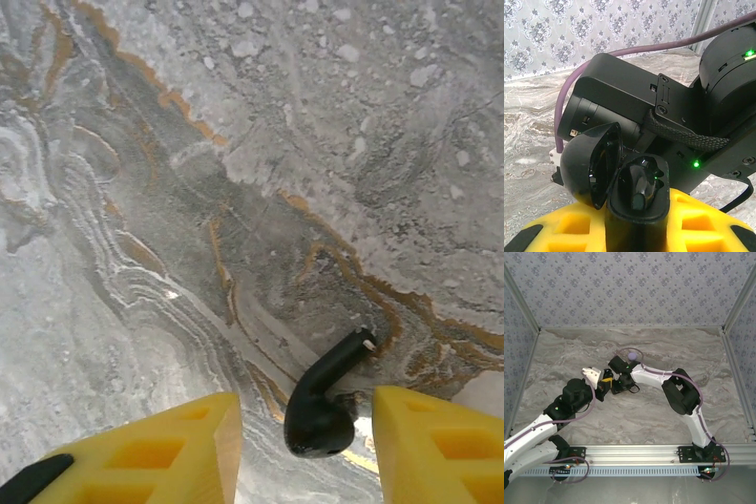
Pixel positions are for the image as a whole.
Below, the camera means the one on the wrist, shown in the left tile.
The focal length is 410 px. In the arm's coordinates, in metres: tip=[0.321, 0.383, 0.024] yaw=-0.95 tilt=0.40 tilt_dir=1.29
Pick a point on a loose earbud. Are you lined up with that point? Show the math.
Loose earbud: at (316, 420)
Going straight down, the gripper lands at: (306, 407)
Gap right in the image ≈ 0.002 m
Gap up in the image ≈ -0.002 m
Image right, in the arm's axes = (cos(yaw), sin(yaw)) = (cos(-0.95), sin(-0.95)) = (0.582, -0.813)
Image up, in the arm's axes = (-sin(yaw), cos(yaw)) = (0.813, 0.582)
Move = gap right * image right + gap up * image up = 0.002 * (0.582, -0.813) + (-0.002) * (0.813, 0.582) = (0.000, -0.003) m
Goal = tip + move = (0.321, 0.383) + (0.000, -0.003) = (0.321, 0.380) m
Distance to move = sqrt(0.000^2 + (-0.003)^2) = 0.003 m
Lined up (within 0.02 m)? 0.003 < 0.02, so yes
